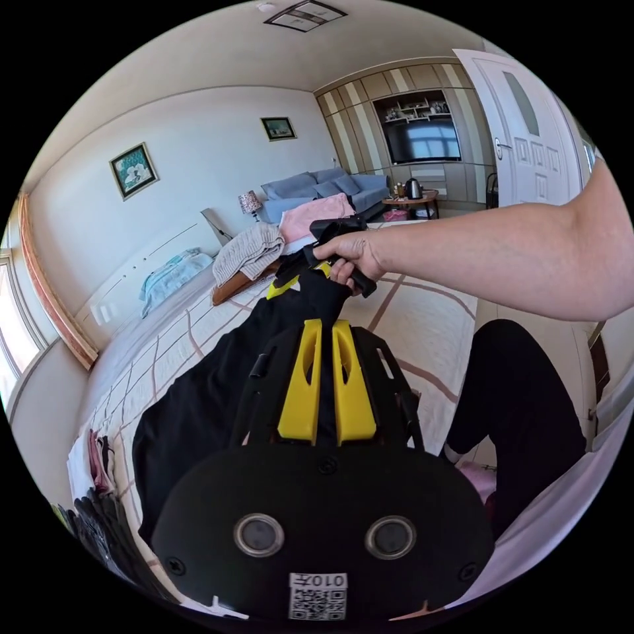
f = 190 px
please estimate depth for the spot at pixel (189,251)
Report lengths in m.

1.49 m

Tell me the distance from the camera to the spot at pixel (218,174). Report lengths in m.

1.53 m

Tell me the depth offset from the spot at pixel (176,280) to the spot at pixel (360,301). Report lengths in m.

-0.89 m

